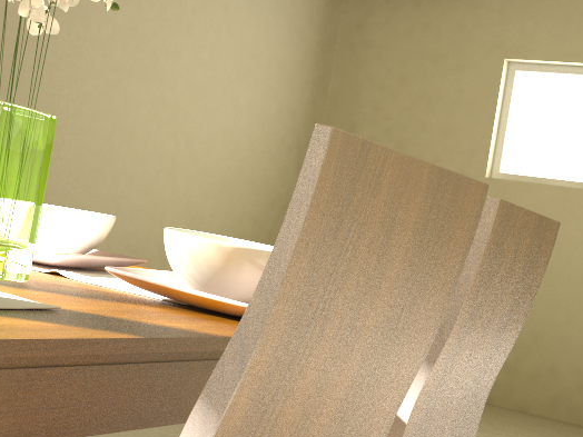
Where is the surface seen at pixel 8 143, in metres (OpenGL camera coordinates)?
(-0.40, 0.10, -1.41)

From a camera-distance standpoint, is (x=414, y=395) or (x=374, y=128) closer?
(x=414, y=395)

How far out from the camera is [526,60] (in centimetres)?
675

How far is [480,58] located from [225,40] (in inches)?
72.8

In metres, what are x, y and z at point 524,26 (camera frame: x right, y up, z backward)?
(1.62, 1.34, -6.77)

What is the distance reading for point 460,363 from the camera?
1391mm

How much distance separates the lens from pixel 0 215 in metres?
1.41

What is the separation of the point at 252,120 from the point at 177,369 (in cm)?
566

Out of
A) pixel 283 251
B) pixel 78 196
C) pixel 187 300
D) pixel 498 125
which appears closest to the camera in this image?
pixel 283 251

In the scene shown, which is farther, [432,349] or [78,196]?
[78,196]

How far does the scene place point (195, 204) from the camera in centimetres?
632

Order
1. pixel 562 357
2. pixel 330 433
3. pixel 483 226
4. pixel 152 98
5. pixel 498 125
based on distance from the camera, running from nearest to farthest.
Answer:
pixel 330 433, pixel 483 226, pixel 152 98, pixel 562 357, pixel 498 125

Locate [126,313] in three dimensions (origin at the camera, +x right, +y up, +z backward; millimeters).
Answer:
(-212, -121, -1283)

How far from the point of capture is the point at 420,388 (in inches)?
51.3

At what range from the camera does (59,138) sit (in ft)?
17.3

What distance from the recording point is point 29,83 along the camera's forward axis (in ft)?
16.5

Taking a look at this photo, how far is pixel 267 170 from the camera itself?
6.97 metres

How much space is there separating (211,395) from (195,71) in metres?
5.44

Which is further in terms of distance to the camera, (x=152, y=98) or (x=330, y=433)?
(x=152, y=98)

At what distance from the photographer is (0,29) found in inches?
191

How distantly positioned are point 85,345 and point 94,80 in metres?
4.60

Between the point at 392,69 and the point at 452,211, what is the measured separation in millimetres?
6375

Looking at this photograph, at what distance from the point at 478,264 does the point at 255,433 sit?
1.67 feet
